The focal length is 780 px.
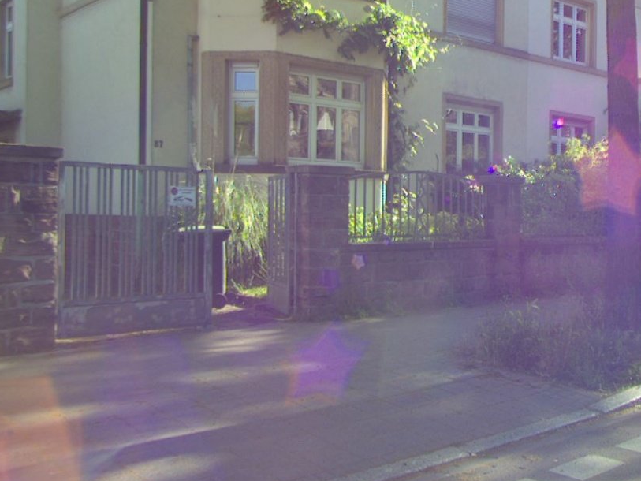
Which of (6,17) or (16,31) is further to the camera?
(6,17)

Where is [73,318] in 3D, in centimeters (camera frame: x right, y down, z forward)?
(-233, 71, 790)

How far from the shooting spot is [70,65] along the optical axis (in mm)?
16441

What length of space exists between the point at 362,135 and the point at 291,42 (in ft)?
7.42

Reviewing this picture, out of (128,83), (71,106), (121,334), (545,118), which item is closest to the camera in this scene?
(121,334)

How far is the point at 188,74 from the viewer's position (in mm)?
13839

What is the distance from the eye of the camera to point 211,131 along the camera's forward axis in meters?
13.4

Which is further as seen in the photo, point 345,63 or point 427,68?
point 427,68

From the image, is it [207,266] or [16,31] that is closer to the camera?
[207,266]

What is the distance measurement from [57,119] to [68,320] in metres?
10.0

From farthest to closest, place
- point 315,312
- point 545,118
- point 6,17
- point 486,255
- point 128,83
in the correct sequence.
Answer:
point 545,118 > point 6,17 > point 128,83 > point 486,255 > point 315,312

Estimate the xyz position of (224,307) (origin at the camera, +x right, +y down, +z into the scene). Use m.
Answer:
(-1.22, 0.84, 10.52)

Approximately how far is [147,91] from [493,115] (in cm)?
891

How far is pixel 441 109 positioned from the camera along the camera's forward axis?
1744 centimetres

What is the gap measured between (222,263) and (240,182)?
9.82 ft

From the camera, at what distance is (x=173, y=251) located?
8.50 m

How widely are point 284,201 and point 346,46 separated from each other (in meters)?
5.23

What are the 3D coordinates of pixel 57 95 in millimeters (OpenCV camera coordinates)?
(-5349, -2898, 16842)

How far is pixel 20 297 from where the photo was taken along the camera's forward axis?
7430mm

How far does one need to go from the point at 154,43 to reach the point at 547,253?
288 inches

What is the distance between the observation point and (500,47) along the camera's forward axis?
60.9 feet

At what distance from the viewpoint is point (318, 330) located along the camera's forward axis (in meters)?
8.42

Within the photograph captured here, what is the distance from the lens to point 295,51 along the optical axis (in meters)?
13.6
